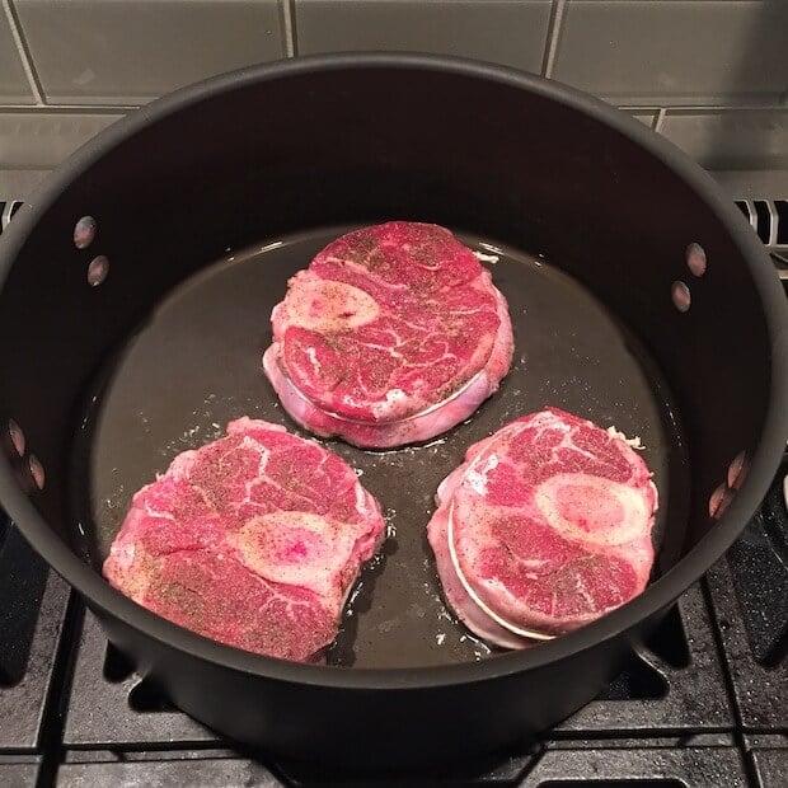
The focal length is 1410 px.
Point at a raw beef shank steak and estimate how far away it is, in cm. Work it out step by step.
Position in the image: (249, 540)
Edges: (107, 558), (381, 528)
Size in the image = sqrt((381 - 107)^2 + (558 - 528)^2) = 276 px
Physical size: about 11.0 cm
Distance from the camera = focal length * physical size / size in the image = 1410 * 11.0 / 276 = 56.2 cm
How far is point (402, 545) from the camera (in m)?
0.59
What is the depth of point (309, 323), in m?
0.63
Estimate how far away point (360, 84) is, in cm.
62.0
